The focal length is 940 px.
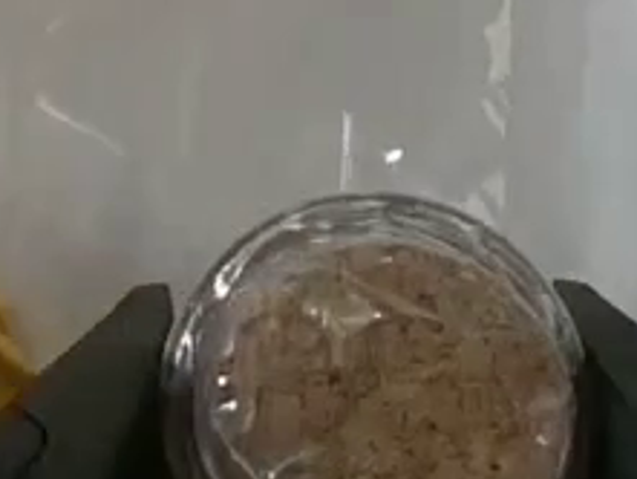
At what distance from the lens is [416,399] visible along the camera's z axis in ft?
0.274

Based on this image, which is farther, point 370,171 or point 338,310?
point 370,171

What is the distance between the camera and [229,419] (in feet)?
0.275

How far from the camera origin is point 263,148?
0.141m

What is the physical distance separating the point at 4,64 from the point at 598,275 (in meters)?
0.096

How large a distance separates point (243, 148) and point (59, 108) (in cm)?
3.0

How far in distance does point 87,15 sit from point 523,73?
0.223ft

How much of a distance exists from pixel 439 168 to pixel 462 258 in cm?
5.6

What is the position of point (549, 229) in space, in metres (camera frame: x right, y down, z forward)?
(0.033, -0.002, 0.139)

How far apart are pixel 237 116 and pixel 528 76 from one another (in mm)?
44

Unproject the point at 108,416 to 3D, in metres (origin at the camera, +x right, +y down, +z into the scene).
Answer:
(-0.017, 0.014, 0.074)

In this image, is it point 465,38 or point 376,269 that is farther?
point 465,38

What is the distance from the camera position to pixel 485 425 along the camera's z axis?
0.083m

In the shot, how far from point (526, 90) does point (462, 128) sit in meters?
0.011

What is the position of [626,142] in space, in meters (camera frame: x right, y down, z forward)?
(0.045, -0.014, 0.140)

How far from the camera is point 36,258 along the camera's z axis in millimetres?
139

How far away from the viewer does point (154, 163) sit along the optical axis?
14.1 centimetres

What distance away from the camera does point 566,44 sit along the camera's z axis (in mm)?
142

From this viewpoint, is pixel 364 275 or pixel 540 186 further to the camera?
pixel 540 186

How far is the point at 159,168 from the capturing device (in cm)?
14.1

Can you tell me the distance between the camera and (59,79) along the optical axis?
14.3 cm
